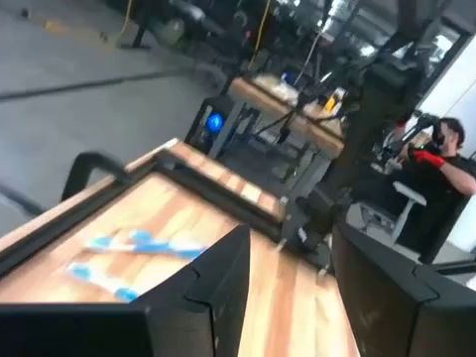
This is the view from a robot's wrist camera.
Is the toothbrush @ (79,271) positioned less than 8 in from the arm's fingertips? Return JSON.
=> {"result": false}
